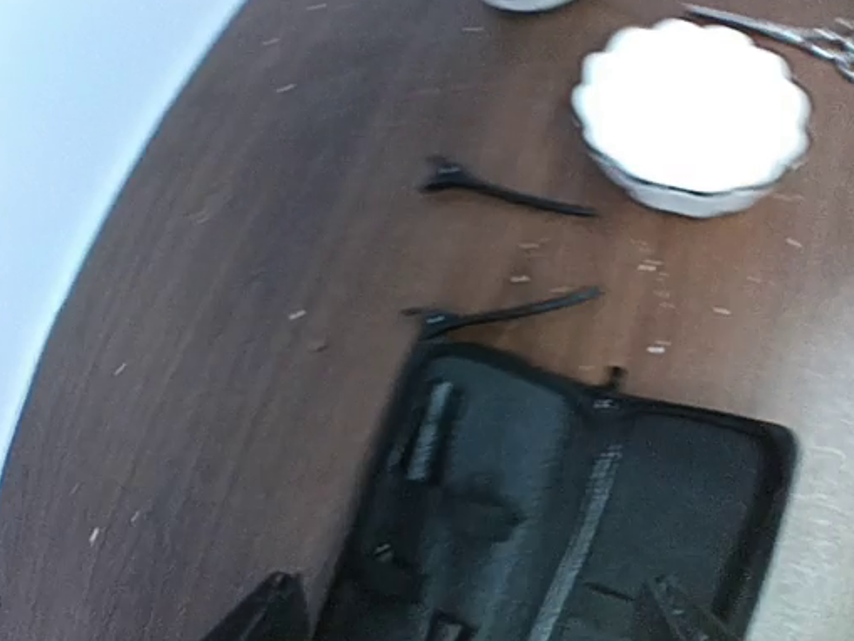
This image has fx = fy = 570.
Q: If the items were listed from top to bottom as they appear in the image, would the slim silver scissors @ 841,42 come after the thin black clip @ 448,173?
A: no
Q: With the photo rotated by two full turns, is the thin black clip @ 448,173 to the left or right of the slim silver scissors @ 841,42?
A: left
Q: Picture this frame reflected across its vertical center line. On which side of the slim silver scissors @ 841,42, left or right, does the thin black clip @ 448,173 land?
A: right
